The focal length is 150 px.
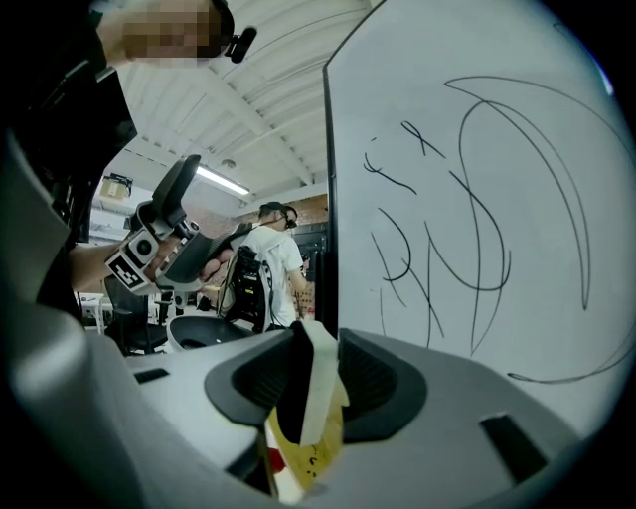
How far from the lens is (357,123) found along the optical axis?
0.162 m

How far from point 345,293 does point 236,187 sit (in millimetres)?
2763

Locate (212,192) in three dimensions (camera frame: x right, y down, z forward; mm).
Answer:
(-2298, -1344, 2773)

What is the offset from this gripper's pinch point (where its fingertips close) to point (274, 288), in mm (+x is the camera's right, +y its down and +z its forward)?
(-217, 139, 671)

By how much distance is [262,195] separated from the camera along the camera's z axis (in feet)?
10.581

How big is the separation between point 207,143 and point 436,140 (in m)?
2.788

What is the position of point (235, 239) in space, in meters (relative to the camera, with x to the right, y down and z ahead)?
(-0.120, -0.021, 0.205)

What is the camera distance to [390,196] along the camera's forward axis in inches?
4.98

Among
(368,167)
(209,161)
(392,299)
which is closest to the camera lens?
(392,299)

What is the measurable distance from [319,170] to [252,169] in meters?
1.231

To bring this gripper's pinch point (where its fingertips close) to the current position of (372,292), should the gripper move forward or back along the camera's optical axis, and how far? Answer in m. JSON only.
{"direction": "forward", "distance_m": 0.036}

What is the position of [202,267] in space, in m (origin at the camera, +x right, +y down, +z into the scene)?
(-0.158, 0.020, 0.177)

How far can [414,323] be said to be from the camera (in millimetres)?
100

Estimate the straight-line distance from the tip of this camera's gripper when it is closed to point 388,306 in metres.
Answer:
0.075

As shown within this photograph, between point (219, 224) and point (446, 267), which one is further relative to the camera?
point (219, 224)

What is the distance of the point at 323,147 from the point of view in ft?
6.481

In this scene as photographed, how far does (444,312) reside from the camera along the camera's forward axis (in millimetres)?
81

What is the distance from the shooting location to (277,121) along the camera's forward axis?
149.8 centimetres

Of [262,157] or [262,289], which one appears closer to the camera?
[262,289]

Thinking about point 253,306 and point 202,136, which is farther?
point 202,136

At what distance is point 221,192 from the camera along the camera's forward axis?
9.672 feet

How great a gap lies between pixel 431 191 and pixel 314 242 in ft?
5.195

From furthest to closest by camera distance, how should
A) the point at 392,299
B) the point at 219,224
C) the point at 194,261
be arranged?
1. the point at 219,224
2. the point at 194,261
3. the point at 392,299

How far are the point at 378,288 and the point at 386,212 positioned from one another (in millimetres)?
74

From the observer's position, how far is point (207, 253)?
0.615ft

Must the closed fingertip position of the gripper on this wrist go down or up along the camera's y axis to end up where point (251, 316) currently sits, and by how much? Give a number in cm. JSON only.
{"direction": "down", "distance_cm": 27.7}
